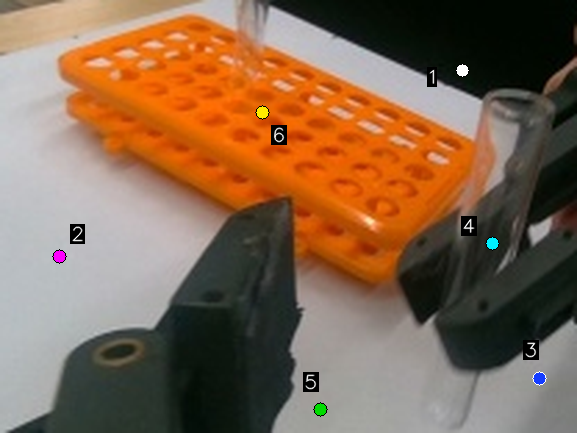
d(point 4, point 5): 160 mm
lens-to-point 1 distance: 1146 mm
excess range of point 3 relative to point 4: 159 mm
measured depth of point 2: 325 mm
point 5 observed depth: 268 mm
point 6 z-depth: 366 mm
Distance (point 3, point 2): 253 mm
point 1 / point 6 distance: 885 mm
